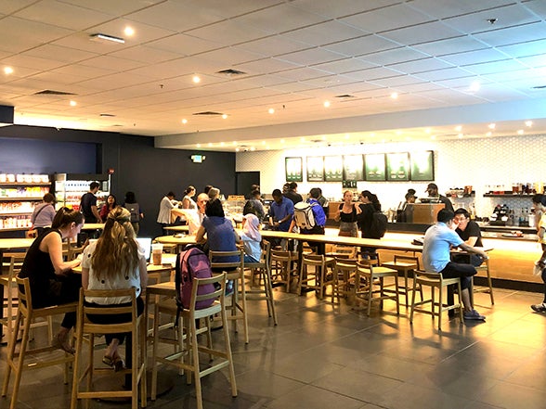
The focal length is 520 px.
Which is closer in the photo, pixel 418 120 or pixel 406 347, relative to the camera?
pixel 406 347

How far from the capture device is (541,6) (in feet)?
14.1

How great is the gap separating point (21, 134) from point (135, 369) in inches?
419

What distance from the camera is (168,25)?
4.87 metres

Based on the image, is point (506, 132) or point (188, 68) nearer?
point (188, 68)

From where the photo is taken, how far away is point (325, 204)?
11.7 metres

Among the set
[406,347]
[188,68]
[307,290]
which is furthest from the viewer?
[307,290]

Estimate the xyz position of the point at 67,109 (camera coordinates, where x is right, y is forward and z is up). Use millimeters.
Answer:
(-4036, 10148, 1858)

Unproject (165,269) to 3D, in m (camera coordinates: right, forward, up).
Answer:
(-0.98, 4.76, -0.60)

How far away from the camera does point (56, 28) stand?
195 inches

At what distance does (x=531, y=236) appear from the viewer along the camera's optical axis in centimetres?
973

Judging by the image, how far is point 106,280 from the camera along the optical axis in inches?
154

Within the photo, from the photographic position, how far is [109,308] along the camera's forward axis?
12.2 feet

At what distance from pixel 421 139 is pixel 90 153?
887cm

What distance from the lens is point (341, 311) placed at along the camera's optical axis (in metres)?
7.09

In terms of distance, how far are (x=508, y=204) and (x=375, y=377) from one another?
28.1 ft

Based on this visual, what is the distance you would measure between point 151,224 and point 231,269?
1047 cm

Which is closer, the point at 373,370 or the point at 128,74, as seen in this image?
the point at 373,370

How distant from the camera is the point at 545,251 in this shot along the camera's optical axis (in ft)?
20.1

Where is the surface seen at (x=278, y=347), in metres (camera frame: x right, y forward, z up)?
(0.05, 5.45, -1.50)

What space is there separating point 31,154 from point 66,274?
10.1m

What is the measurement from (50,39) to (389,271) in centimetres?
489

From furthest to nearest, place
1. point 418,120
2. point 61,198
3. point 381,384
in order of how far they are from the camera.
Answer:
point 61,198, point 418,120, point 381,384
